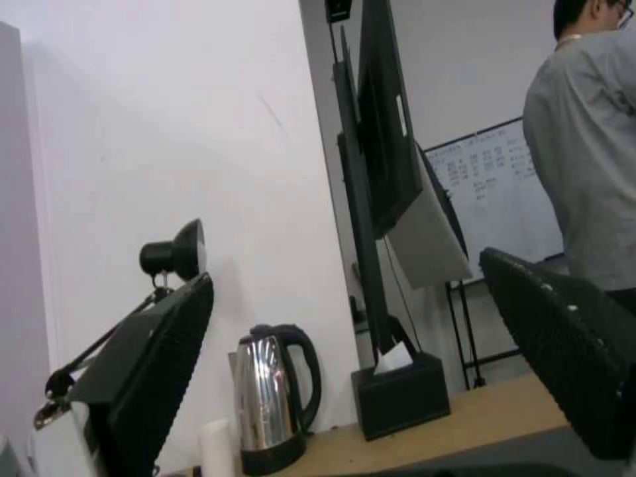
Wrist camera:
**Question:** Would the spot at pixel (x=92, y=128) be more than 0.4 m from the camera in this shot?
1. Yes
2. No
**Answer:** 1

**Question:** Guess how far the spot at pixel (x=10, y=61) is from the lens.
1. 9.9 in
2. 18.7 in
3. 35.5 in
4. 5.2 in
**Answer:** 3

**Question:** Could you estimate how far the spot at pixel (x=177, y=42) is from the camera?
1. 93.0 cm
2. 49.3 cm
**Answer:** 1

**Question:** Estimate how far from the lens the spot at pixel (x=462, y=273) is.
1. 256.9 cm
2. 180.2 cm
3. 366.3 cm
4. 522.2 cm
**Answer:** 2

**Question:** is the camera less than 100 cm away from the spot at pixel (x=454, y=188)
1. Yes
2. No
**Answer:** 2

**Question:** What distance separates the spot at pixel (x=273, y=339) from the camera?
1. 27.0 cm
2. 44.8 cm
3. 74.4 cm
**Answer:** 3

